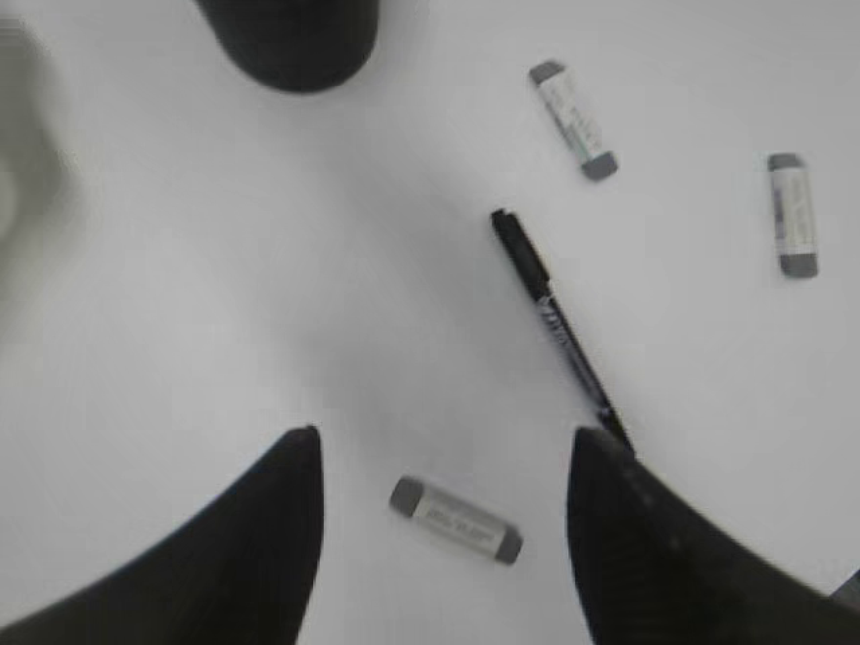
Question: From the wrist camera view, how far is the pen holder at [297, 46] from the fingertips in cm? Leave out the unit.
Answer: 19.9

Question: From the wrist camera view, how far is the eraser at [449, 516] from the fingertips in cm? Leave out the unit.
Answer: 20.7

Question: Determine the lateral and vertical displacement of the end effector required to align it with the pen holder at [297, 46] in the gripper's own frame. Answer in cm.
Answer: left: 5.5 and up: 7.2

